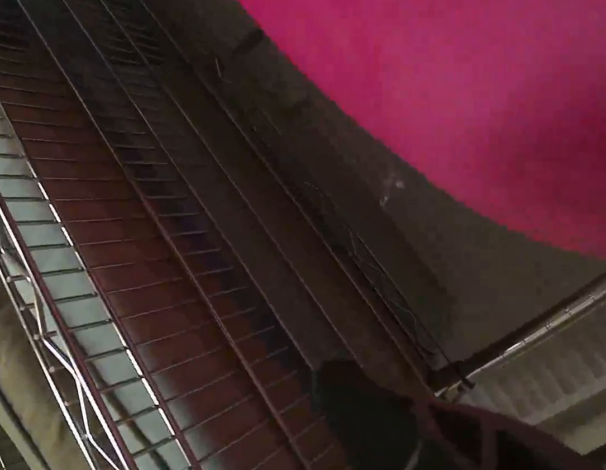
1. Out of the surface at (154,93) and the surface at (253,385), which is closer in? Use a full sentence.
Depth-wise, of the surface at (154,93) and the surface at (253,385), the nearer is the surface at (253,385).
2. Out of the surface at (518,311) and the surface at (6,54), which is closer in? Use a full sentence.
Depth-wise, of the surface at (518,311) and the surface at (6,54), the nearer is the surface at (6,54).
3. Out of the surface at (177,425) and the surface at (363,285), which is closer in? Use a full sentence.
Depth-wise, of the surface at (177,425) and the surface at (363,285), the nearer is the surface at (177,425).
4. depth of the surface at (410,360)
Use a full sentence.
The distance from the camera to the surface at (410,360) is 61.6 cm.
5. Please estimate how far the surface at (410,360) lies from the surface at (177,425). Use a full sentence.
In the real scene, the surface at (410,360) and the surface at (177,425) are separated by 35.8 cm, point to point.
